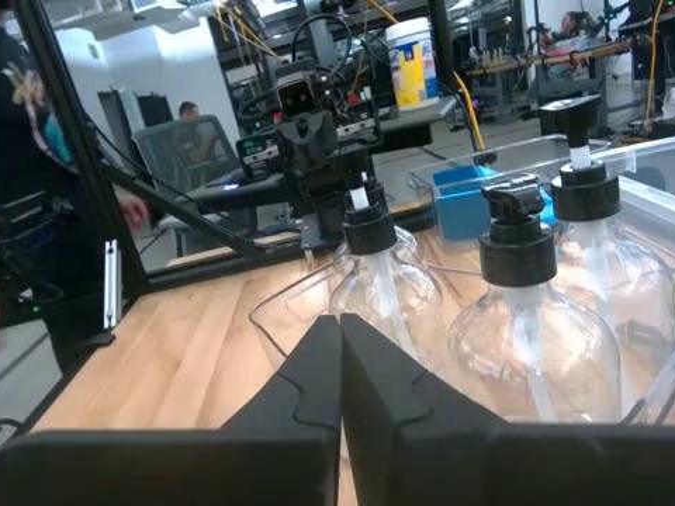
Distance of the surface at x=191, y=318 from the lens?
63.0 cm
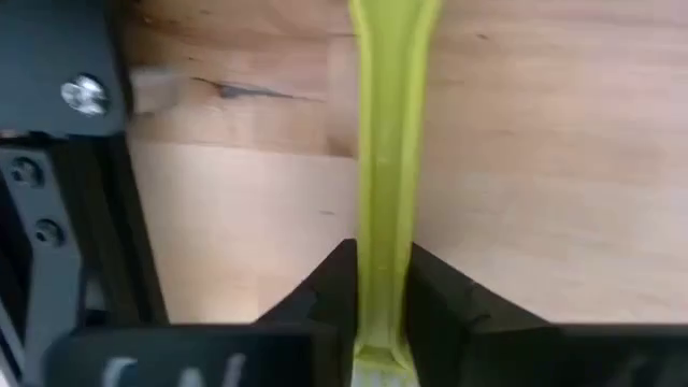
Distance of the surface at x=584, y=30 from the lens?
8.0 cm
